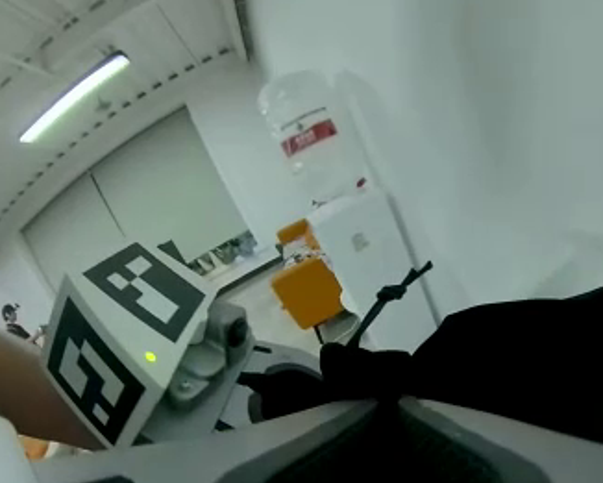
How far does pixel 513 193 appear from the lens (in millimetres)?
363

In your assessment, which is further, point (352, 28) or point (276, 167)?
point (276, 167)

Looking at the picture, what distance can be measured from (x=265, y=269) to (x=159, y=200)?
5.507 ft

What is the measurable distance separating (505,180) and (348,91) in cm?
69.9

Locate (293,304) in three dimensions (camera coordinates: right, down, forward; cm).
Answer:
(-5.7, 36.7, 165.7)

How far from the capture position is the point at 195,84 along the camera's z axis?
3389mm

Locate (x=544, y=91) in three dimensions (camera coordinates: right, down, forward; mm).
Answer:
(277, -194, 231)

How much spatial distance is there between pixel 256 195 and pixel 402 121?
316.4cm

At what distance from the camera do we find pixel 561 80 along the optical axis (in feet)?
0.661

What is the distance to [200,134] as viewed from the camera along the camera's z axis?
3.530 meters

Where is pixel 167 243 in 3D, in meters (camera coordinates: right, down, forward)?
(-1.543, 0.011, 3.277)

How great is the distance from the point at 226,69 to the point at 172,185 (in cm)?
159.7

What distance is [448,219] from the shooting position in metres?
0.625

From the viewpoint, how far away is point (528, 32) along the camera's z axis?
0.215 metres

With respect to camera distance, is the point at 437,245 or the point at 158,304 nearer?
the point at 158,304

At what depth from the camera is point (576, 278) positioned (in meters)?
0.280

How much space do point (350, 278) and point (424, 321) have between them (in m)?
0.384

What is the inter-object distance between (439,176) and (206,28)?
3.163m

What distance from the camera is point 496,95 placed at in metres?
0.314

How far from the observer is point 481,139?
1.274 ft

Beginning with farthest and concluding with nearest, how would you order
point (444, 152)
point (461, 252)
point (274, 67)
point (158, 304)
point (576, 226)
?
point (274, 67) > point (461, 252) > point (444, 152) > point (576, 226) > point (158, 304)

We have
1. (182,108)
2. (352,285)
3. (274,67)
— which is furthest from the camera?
(182,108)

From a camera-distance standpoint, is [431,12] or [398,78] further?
[398,78]
